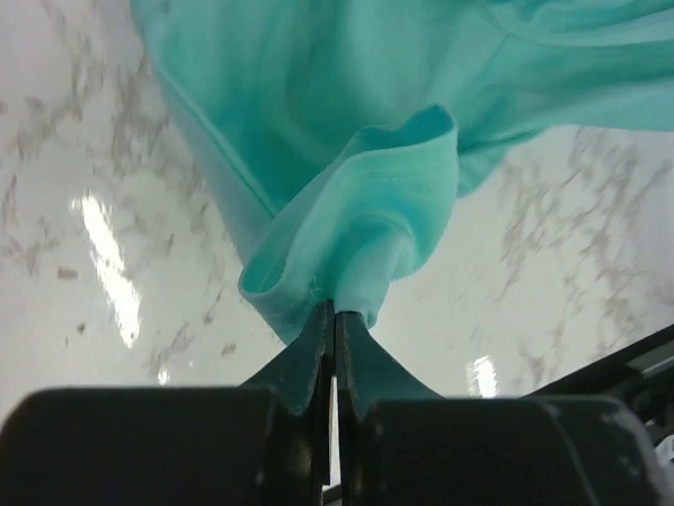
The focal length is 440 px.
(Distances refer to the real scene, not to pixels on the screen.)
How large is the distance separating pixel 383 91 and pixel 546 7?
0.391 feet

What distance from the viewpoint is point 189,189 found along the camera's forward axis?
0.856 ft

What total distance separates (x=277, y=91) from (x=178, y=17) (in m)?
0.064

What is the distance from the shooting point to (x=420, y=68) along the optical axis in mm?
282

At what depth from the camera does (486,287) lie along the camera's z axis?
0.347 metres

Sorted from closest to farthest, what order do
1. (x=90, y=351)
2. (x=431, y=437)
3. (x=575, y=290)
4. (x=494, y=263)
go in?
(x=431, y=437) < (x=90, y=351) < (x=494, y=263) < (x=575, y=290)

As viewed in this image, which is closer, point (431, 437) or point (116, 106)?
point (431, 437)

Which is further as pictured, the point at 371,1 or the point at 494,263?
the point at 494,263

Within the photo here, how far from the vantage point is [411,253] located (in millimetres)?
178

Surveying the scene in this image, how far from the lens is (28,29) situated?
0.221 m

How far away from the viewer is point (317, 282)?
0.507 feet

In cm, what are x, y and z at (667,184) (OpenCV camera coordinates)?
(29.7, -6.2, 39.1)

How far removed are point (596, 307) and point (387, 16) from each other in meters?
0.307

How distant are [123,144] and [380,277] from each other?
6.94 inches

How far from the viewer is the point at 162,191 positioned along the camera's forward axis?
25.6cm

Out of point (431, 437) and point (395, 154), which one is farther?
point (395, 154)

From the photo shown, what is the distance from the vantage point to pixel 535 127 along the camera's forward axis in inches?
12.44

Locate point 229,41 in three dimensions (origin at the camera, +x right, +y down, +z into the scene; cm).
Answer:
(-6.0, -11.9, 24.8)

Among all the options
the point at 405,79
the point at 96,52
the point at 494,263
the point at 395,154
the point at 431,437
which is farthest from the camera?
the point at 494,263

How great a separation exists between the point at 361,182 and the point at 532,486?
0.448ft

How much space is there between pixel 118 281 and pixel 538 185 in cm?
30.6

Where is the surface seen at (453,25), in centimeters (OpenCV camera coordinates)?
(7.5, -14.6, 28.2)

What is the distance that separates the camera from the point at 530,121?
1.009 ft
